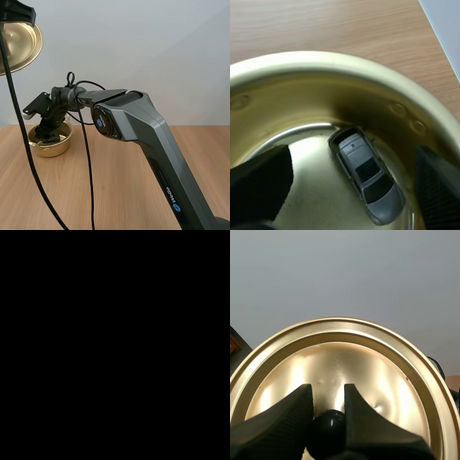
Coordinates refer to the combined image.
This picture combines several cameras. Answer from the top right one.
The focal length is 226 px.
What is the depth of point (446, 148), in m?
0.103
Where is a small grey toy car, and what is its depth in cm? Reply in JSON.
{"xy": [368, 174], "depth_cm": 13.7}
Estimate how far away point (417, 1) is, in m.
0.224
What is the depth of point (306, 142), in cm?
15.7
